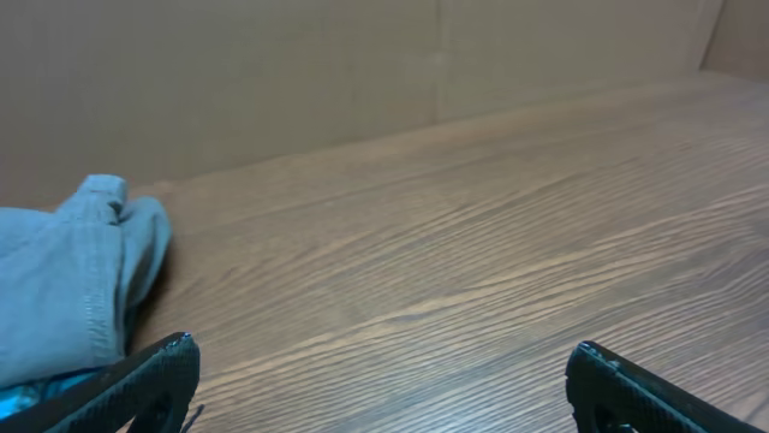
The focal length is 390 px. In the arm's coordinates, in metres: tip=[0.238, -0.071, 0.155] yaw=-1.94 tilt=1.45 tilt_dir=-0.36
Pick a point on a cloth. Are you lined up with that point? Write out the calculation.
Cloth: pixel (84, 251)
Where the gripper would land if it went straight down: below the image
Gap right in the image ≈ -0.221 m
Gap up in the image ≈ 0.158 m
Image right, in the arm's axes = (cos(yaw), sin(yaw)) = (cos(-1.94), sin(-1.94)) = (-0.361, -0.933)
Image up, in the arm's axes = (-sin(yaw), cos(yaw)) = (0.933, -0.361)
Move = gap right × image right + gap up × image up = -0.221 × (-0.361, -0.933) + 0.158 × (0.933, -0.361) = (0.227, 0.149) m
Goal = tip + move = (0.238, -0.071) + (0.227, 0.149) = (0.465, 0.078) m
Distance to move = √(0.227² + 0.149²) = 0.272 m
Lined up (within 0.02 m)? 0.272 ≥ 0.02, so no
